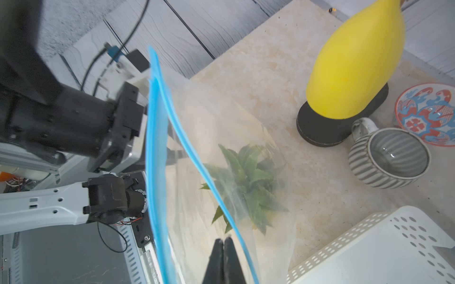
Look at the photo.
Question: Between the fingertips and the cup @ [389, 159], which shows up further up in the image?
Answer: The cup @ [389, 159] is further up in the image.

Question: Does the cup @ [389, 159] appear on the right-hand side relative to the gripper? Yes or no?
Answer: Yes

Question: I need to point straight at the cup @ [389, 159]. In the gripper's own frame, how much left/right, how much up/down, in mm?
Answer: Shift 287 mm right and 52 mm down.

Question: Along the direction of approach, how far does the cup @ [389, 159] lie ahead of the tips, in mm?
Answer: Close to 182 mm.

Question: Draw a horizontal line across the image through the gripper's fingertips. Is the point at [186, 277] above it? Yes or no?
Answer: No.

